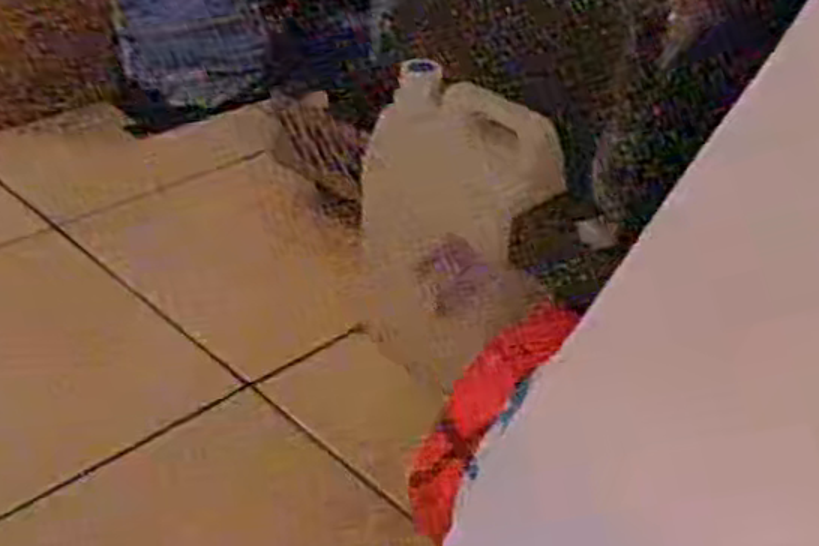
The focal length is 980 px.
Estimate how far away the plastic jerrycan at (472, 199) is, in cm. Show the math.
Opposite edges: (495, 92), (412, 374)
Real size: about 29.7 cm
Size in pixels = sqrt((495 - 412)^2 + (374 - 92)^2) = 294 px
Distance from the camera = focal length * real size / size in pixels = 980 * 29.7 / 294 = 99.0 cm
